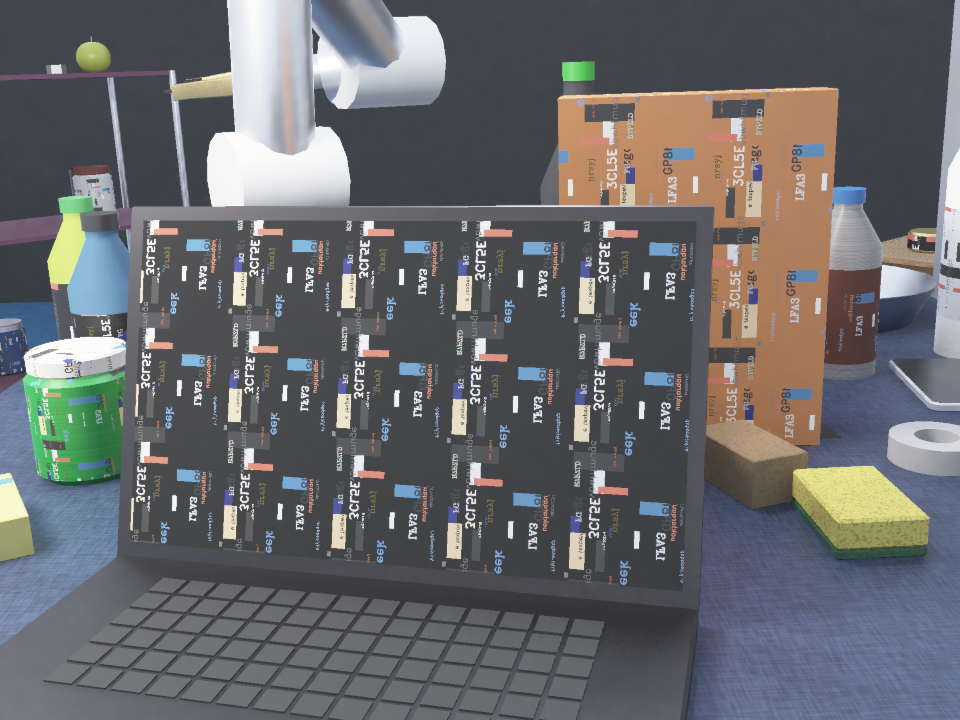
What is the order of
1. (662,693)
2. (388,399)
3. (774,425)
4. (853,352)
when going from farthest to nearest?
(853,352) > (774,425) > (388,399) > (662,693)

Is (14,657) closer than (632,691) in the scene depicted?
No

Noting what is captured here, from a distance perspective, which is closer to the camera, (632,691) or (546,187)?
(632,691)

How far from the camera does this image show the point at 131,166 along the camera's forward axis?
174.40 inches

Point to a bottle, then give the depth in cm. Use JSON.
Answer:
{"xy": [852, 289], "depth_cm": 98.3}

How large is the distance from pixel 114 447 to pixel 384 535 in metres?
0.298

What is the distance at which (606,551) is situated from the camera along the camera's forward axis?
582 millimetres

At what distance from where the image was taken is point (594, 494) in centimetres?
58.4

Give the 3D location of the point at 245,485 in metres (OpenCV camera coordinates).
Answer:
(-0.142, 0.076, 0.639)

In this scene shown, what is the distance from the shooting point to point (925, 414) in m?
0.901

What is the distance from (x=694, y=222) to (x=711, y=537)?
0.221 meters

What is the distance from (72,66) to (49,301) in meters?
1.011

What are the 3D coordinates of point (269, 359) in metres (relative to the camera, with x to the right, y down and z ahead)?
(-0.127, 0.000, 0.636)

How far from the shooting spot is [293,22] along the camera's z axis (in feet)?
3.403

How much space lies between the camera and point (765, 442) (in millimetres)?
747

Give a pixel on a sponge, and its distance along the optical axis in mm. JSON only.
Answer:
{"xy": [859, 513], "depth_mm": 647}

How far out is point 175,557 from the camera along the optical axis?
65.0 cm

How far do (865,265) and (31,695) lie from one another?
0.782m

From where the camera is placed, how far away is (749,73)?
13.750 feet
